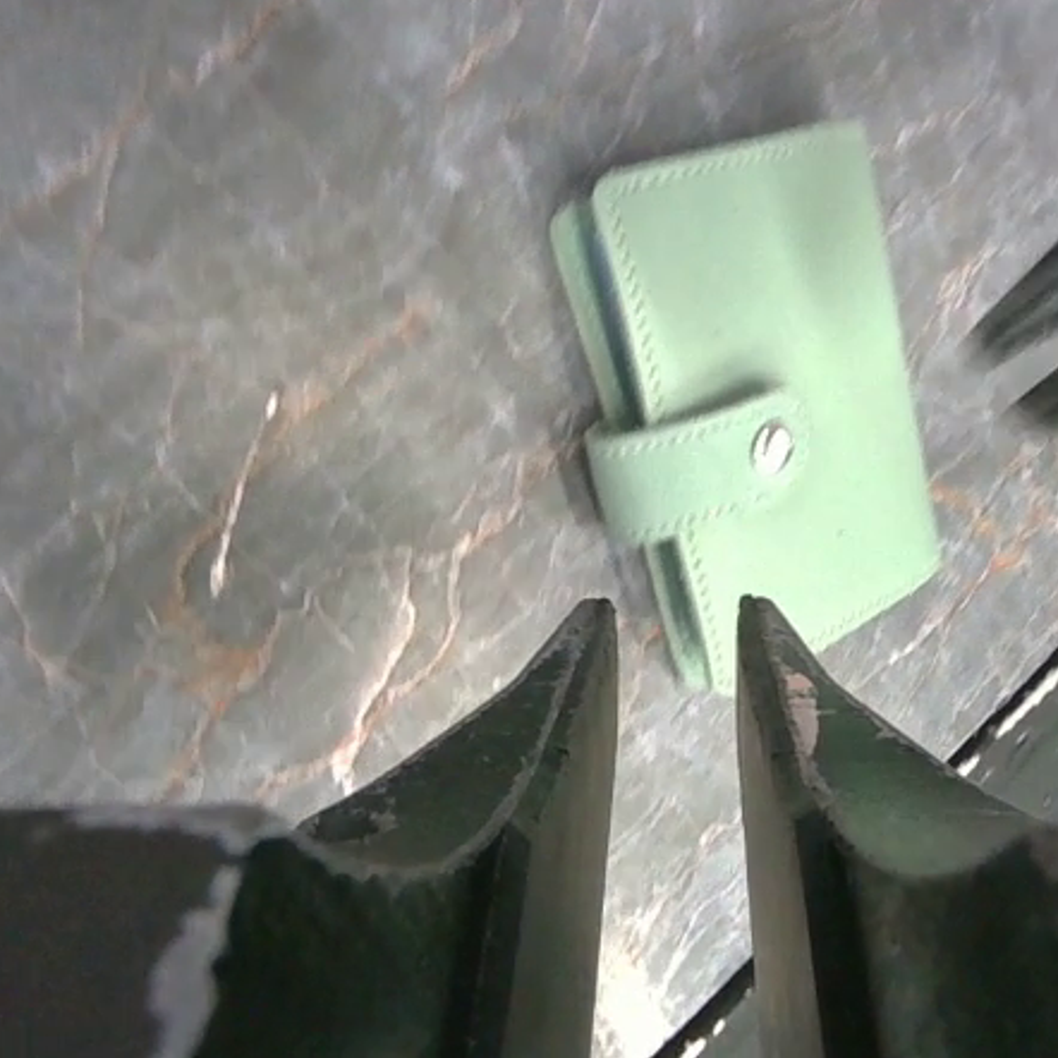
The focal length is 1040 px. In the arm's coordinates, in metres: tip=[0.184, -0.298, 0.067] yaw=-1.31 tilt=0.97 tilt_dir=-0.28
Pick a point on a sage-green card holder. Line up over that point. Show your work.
Sage-green card holder: pixel (724, 262)
Going straight down, the gripper lands at: (492, 570)
Offset right in the picture: about 0.038 m
Offset up in the picture: about 0.057 m
Picture right, in the arm's axes = (cos(yaw), sin(yaw)) = (cos(-1.31), sin(-1.31)) = (0.258, -0.966)
Picture up, in the arm's axes = (-sin(yaw), cos(yaw)) = (0.966, 0.258)
Move = offset right * picture right + offset up * picture up = 0.038 * (0.258, -0.966) + 0.057 * (0.966, 0.258) = (0.065, -0.022) m
Target = tip + move = (0.184, -0.298) + (0.065, -0.022) = (0.249, -0.320) m
Distance to move = sqrt(0.065^2 + (-0.022)^2) = 0.069 m
Lined up before the move (within 0.02 m)? 0.069 >= 0.02, so no
